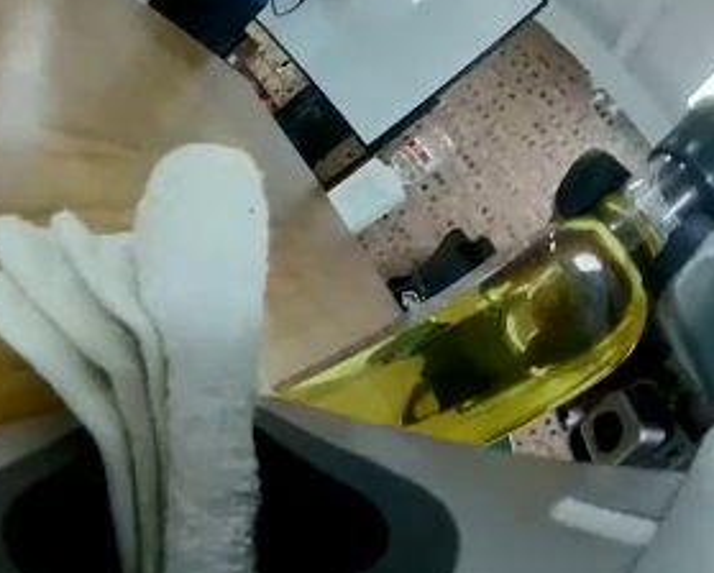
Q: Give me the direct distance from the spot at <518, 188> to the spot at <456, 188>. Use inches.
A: 16.8in
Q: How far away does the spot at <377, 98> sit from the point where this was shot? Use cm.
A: 141.1cm
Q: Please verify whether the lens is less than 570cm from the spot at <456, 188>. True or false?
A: true
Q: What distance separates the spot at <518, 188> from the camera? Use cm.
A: 283.2cm
